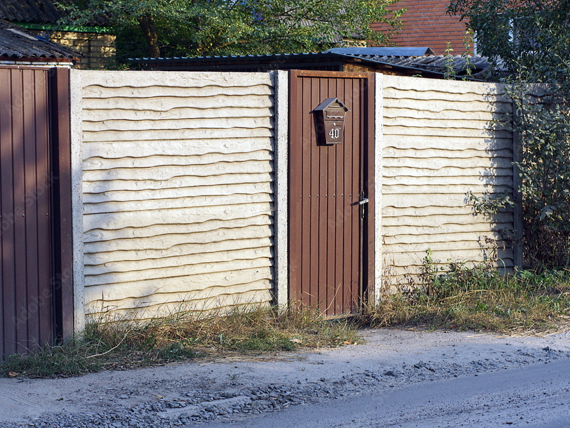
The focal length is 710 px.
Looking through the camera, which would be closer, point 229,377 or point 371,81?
point 229,377

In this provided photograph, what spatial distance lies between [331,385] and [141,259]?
1876 millimetres

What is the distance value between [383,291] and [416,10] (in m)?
19.4

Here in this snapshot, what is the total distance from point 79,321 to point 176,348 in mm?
771

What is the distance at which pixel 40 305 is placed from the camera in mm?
5371

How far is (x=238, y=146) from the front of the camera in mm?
6126

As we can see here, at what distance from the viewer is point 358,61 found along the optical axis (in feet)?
30.8

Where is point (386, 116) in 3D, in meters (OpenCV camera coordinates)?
(0.99, -0.94, 6.88)

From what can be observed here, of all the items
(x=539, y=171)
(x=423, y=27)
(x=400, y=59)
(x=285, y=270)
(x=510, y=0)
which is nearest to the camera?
(x=285, y=270)

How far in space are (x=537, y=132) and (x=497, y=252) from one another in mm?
1339

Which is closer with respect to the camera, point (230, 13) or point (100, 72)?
point (100, 72)

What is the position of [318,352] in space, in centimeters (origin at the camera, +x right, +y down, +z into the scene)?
(27, 111, 571)

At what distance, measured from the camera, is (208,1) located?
59.2 ft

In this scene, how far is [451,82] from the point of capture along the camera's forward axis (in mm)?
7241

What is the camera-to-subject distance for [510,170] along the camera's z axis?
25.2 ft

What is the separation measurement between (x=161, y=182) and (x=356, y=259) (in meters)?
2.10

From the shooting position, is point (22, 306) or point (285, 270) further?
point (285, 270)

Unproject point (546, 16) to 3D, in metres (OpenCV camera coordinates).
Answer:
(3.41, -2.57, 9.25)

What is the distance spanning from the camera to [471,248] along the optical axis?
24.5 ft

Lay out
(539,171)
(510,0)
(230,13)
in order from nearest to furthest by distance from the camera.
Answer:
(539,171) < (510,0) < (230,13)

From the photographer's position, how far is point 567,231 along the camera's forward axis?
7.83 m

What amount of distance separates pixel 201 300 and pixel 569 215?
13.4 ft

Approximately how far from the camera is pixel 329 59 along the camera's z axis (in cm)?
940
